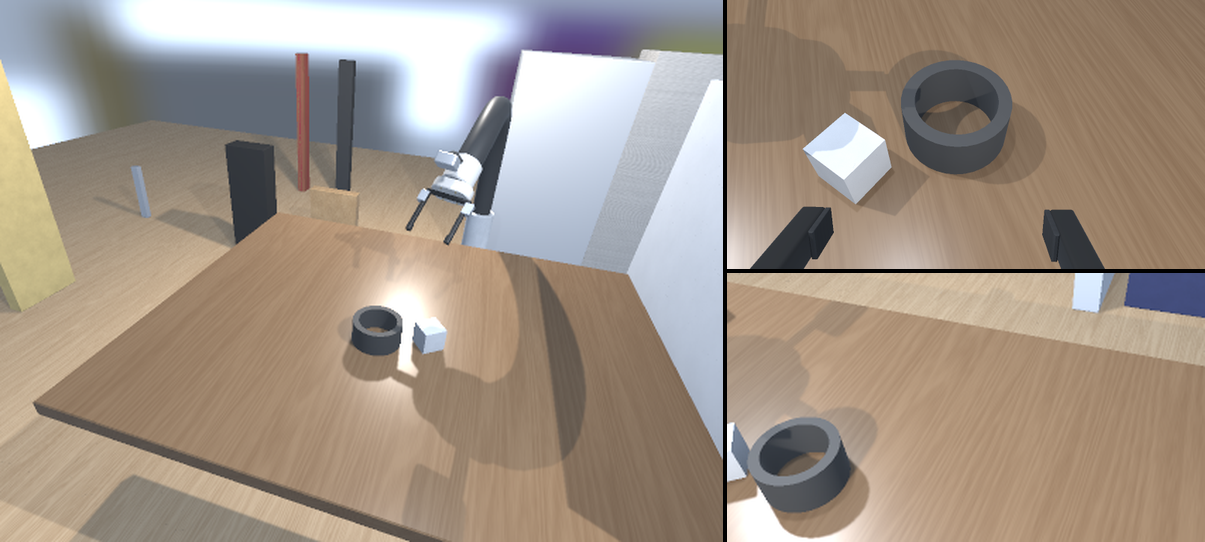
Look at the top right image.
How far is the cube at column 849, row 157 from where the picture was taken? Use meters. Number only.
0.298
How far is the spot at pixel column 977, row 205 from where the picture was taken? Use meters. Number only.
0.330
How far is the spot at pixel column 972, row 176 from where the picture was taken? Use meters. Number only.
0.346
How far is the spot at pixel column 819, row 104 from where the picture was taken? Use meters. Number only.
0.385
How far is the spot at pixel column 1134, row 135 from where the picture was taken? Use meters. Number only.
0.382
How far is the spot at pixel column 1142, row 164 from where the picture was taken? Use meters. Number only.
0.362
